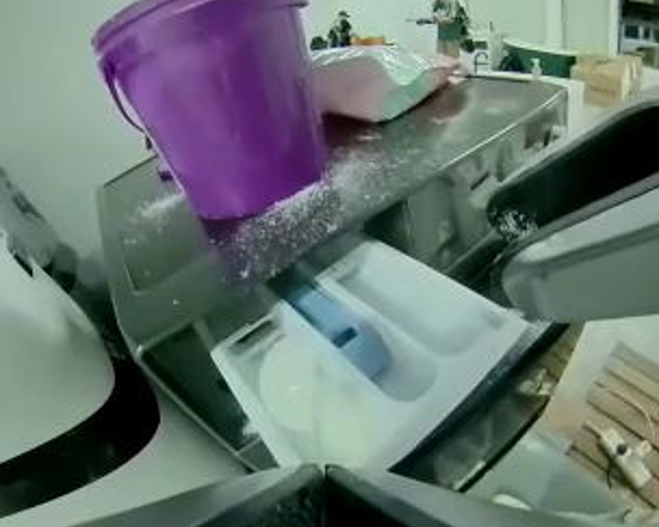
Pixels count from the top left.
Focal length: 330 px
**Question:** Is the pale scoop at column 317, row 395 farther from the camera than the spot at column 371, row 287?
**Answer:** no

**Question:** What depth would a depth sensor at the camera report for the spot at column 31, row 217? A rough figure will do.
**Answer:** 84 cm

**Question:** depth from camera for the spot at column 83, row 471
A rough figure will do.
**Answer:** 28 cm

**Question:** Which one is closer to the lens, the spot at column 87, row 215 or the spot at column 20, row 313, in this image?
**Answer:** the spot at column 20, row 313

**Question:** So how far away from us is the spot at column 230, row 116 in this picture? A rough figure will do.
**Answer:** 21 cm

**Question:** How far is the spot at column 139, row 254 from where the picture was taken? A rough figure will do.
**Answer:** 26 cm

**Question:** Now find how far the spot at column 31, row 217 is from the pale scoop at column 317, row 395. A rough figure will do.
**Answer:** 118 cm

**Question:** dist the spot at column 87, row 215 to the spot at column 230, row 116? A rough figure will do.
**Answer:** 143 cm

